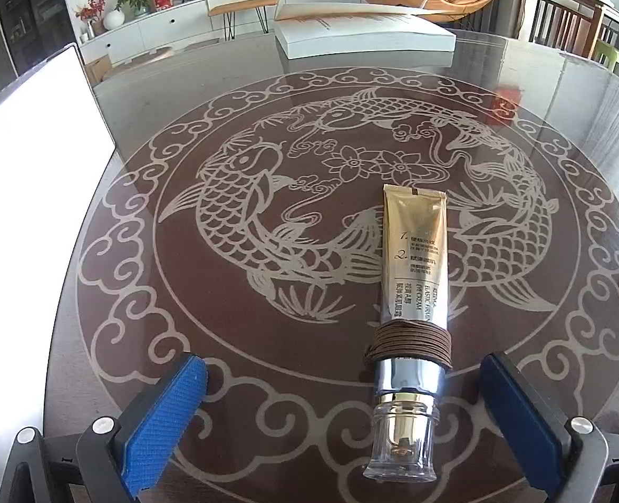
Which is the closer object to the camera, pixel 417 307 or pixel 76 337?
pixel 417 307

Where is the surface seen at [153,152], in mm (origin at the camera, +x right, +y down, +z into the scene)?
(-118, -74, 215)

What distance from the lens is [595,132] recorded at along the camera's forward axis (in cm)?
21.0

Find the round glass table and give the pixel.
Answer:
(138, 320)

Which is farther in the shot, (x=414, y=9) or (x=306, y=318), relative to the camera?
(x=414, y=9)

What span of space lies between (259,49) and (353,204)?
0.996 feet

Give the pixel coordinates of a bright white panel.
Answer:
(22, 151)

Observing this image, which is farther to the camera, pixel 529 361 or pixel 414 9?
pixel 414 9

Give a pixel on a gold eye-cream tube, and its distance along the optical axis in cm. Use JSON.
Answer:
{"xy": [415, 267], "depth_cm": 11.6}

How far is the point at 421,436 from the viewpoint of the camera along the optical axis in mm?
78

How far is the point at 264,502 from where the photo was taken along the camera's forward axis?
0.084 m

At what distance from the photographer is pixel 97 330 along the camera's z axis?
129 millimetres

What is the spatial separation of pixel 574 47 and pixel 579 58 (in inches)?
64.77

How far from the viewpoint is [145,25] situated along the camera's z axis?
6.291 ft

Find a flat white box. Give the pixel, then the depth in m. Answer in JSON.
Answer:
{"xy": [359, 30], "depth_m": 0.300}

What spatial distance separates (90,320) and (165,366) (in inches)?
2.14

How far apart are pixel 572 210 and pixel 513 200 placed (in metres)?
0.046

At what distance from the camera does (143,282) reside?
0.471 feet

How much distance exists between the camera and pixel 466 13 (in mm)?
1430

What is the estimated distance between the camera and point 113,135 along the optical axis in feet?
0.815

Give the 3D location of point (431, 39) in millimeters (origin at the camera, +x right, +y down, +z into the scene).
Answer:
(137, -255, 307)
